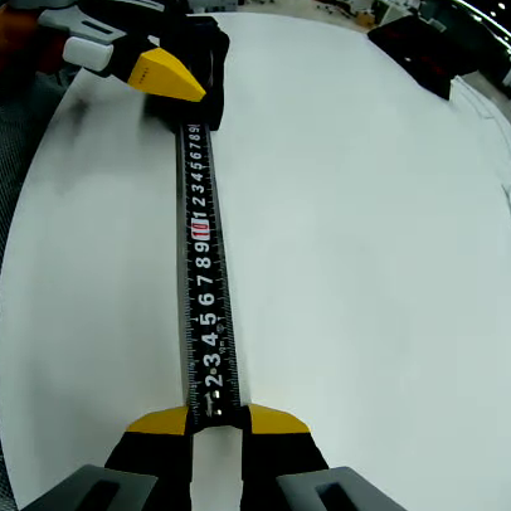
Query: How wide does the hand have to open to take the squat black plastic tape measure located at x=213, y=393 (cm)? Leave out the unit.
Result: 2.1
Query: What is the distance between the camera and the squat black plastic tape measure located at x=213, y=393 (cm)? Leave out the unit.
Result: 10.8
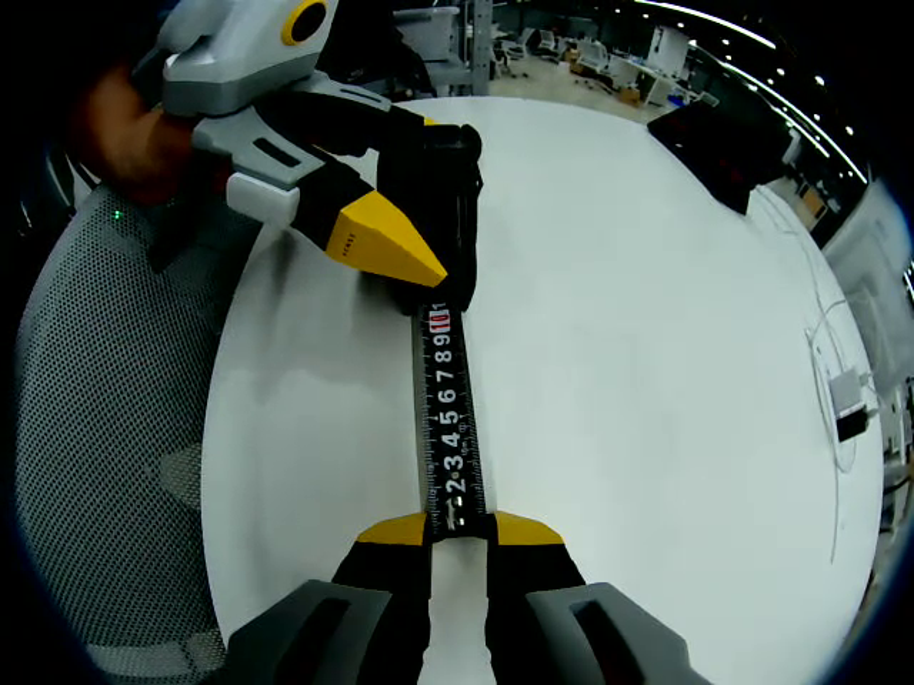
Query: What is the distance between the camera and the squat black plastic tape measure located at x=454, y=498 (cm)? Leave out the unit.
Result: 10.9
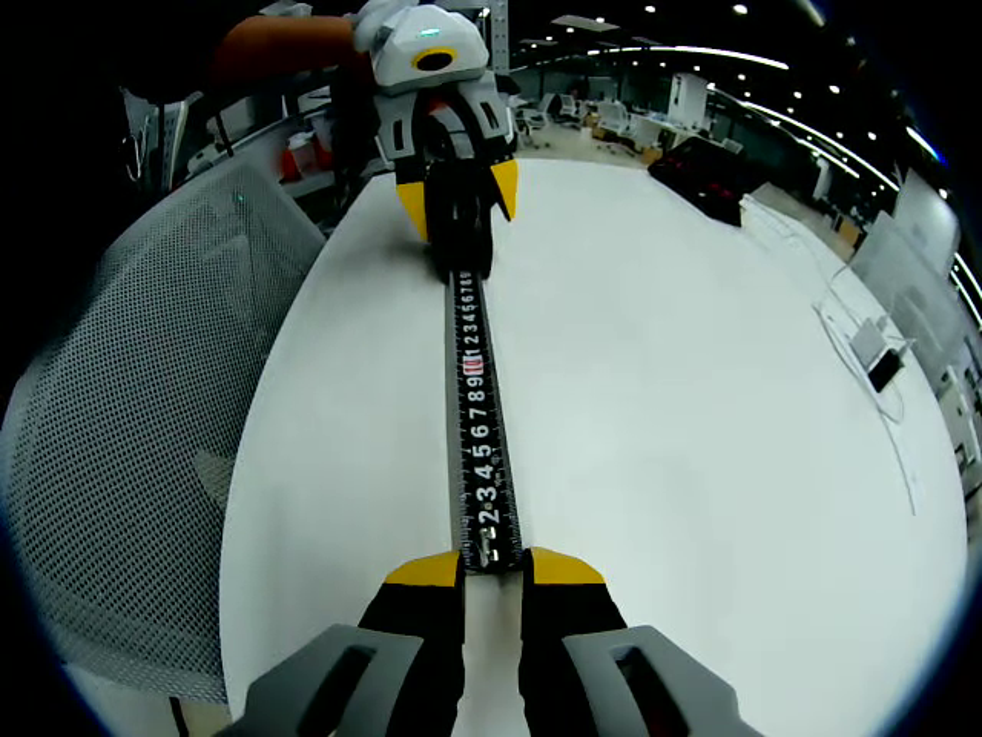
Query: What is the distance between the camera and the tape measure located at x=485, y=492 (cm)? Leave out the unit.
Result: 13.3
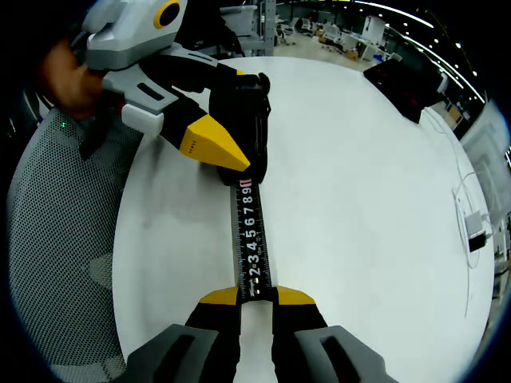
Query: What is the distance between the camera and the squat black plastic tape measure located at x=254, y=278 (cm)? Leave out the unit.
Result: 10.9
